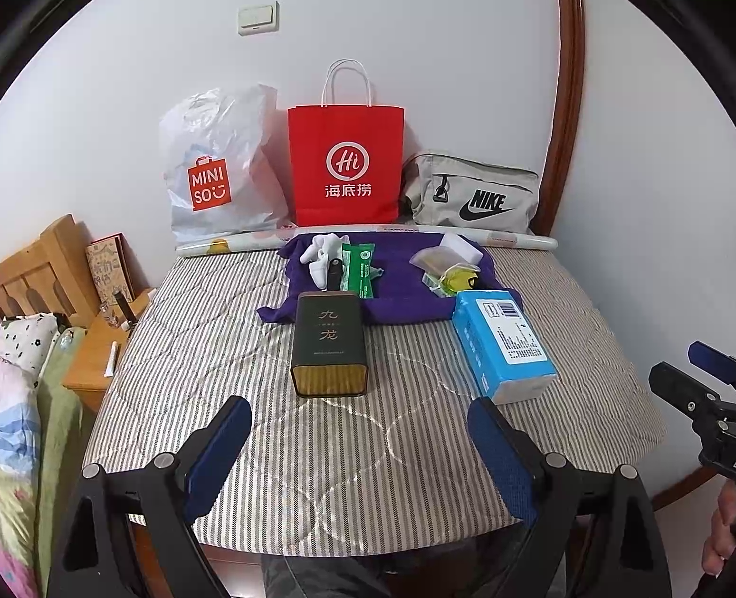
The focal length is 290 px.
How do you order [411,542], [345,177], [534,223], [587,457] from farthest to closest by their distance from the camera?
1. [534,223]
2. [345,177]
3. [587,457]
4. [411,542]

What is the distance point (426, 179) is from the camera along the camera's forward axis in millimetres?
604

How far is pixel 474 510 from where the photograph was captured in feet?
0.731

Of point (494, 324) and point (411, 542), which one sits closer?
point (411, 542)

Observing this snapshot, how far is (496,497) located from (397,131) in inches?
24.31

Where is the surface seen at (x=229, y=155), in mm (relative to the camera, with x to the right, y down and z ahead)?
(-252, -271, 450)

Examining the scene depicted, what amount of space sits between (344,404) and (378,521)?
13.9 cm

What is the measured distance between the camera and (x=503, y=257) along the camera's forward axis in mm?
604

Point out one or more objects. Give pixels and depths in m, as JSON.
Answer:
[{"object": "white sock", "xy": [322, 256], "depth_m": 0.466}, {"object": "blue tissue pack", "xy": [502, 344], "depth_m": 0.319}, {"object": "purple cloth", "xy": [398, 275], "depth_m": 0.504}, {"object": "striped table", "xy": [317, 465], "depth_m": 0.259}, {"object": "dark tin", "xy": [329, 346], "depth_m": 0.302}, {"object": "green packet", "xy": [360, 270], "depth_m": 0.462}]

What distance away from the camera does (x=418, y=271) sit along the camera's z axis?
20.38 inches

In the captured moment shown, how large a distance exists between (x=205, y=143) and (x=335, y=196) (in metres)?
0.295

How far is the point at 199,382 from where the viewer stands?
12.68 inches

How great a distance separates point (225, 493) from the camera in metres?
0.221

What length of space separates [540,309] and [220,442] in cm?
53.9

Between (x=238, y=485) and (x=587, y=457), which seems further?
(x=587, y=457)

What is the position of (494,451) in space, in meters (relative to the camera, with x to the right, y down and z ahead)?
(0.044, 0.052, 0.084)

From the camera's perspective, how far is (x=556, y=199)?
0.722 m

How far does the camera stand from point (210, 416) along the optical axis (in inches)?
11.35
